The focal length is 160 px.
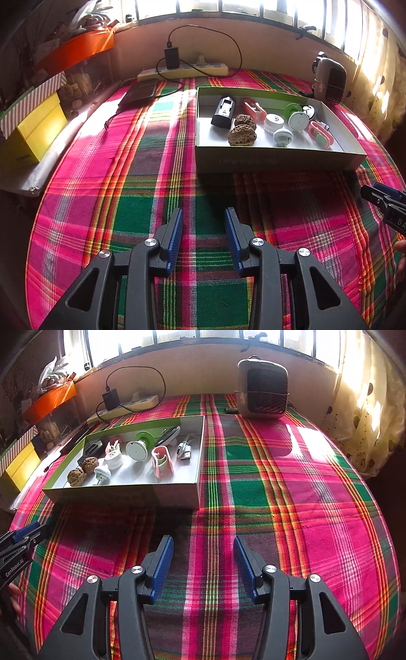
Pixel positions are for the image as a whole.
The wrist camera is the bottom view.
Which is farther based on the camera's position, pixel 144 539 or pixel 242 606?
pixel 144 539

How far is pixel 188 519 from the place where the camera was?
0.144m

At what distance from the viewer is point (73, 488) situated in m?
0.134

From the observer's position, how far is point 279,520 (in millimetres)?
136

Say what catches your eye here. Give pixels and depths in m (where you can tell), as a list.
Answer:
- small grey heater (262, 390): 0.230 m
- USB cable (185, 448)
- white knob (101, 473): 0.170 m
- black charger (110, 399): 0.359 m
- green-and-white disc (138, 448): 0.187 m
- white jar (114, 458): 0.190 m

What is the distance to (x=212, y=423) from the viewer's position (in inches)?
10.66

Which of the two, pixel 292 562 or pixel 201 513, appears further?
pixel 201 513

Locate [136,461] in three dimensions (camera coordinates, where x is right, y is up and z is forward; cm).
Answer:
(-9.5, 5.7, 20.8)

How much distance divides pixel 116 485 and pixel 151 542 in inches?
2.43

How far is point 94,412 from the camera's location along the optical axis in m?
0.471

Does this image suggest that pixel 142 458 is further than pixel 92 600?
Yes

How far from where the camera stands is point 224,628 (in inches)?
3.30

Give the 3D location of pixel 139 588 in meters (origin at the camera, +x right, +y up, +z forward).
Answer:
(-0.032, -0.045, 0.065)

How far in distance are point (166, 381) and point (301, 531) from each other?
0.568 m

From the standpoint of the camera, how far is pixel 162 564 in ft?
0.284

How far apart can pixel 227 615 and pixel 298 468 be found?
196mm

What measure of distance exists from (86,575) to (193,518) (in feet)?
0.411

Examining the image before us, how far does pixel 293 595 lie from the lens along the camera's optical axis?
61mm
